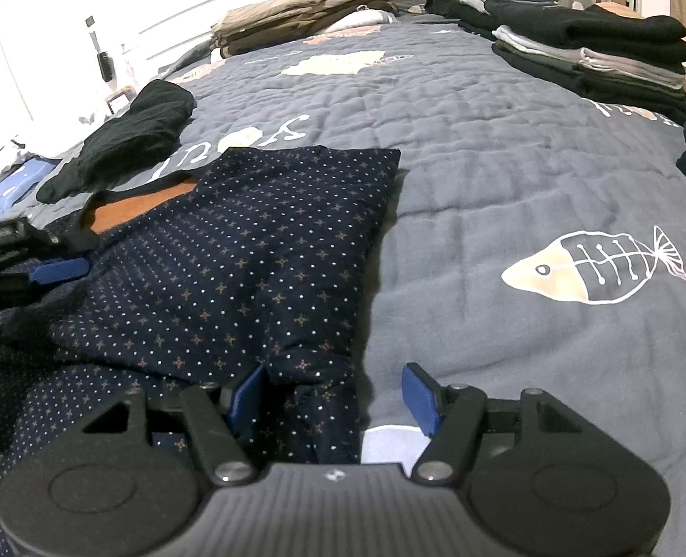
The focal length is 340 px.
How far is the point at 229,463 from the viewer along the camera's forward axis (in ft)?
0.184

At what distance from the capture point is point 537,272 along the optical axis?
0.532ft

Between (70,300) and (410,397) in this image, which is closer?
(410,397)

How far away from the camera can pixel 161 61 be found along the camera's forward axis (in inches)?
51.03

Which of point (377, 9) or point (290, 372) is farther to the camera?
point (377, 9)

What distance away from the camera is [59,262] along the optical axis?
0.585 ft

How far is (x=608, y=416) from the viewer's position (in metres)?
0.102

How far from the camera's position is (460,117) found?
307mm

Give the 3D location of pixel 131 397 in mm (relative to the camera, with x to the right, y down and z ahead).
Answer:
(-57, 32, 76)

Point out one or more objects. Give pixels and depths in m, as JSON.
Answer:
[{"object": "dotted navy shirt", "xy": [246, 238], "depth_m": 0.188}, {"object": "grey bed", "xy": [500, 131], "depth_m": 0.273}]

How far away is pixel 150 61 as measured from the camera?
1.296 meters

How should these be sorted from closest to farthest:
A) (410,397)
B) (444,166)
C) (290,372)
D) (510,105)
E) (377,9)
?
(410,397) < (290,372) < (444,166) < (510,105) < (377,9)

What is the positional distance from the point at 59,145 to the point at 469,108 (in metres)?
1.149

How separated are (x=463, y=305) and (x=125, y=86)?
209.6 centimetres

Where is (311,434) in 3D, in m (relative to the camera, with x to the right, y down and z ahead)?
(-0.012, 0.059, 0.120)

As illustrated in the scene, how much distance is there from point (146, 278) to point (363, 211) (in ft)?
0.443

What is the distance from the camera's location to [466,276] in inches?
6.80

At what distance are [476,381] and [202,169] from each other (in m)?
0.298
